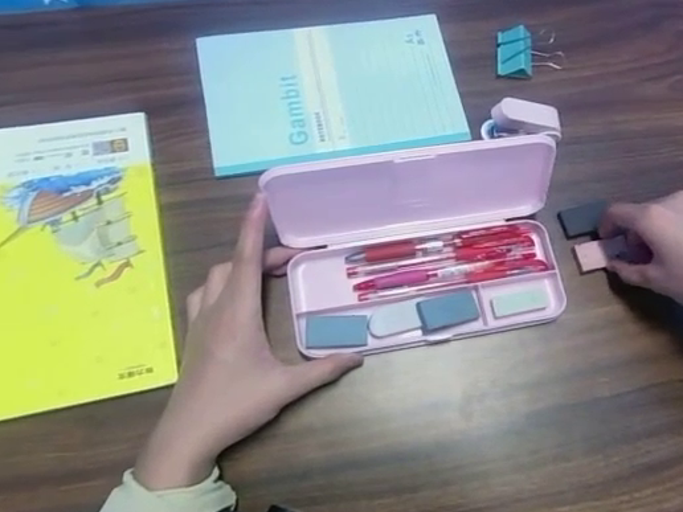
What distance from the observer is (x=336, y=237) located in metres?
0.487

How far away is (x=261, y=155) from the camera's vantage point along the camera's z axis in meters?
0.533

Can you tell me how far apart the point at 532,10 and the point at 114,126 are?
0.387 meters

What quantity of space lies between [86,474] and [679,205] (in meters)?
0.444

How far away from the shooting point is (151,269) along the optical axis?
507 millimetres

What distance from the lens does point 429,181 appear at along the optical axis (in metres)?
0.452

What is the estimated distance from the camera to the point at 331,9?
58.7cm

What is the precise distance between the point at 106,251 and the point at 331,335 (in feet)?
0.593

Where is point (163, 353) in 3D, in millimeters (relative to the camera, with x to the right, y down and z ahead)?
(-121, 75, 486)

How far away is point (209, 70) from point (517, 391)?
0.387 metres

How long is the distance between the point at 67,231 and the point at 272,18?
26.5 cm

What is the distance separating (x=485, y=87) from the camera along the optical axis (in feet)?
1.782

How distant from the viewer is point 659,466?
43.5 cm

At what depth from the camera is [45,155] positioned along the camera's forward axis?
545 millimetres

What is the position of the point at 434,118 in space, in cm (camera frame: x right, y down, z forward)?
(7.9, -13.1, 53.5)

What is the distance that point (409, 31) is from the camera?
563mm

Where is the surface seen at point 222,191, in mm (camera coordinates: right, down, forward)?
(-92, -58, 537)

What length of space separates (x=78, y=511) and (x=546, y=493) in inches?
12.20
